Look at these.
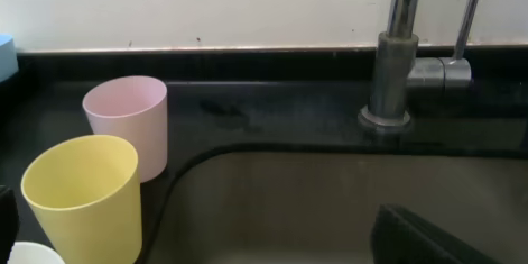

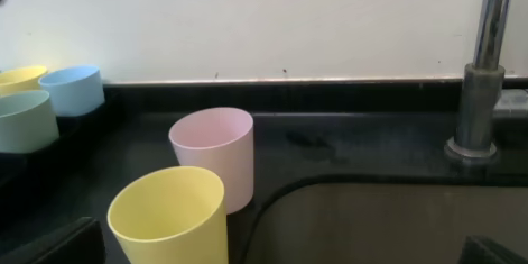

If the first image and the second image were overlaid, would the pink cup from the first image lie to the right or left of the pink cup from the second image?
left
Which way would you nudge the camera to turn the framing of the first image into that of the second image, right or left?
left
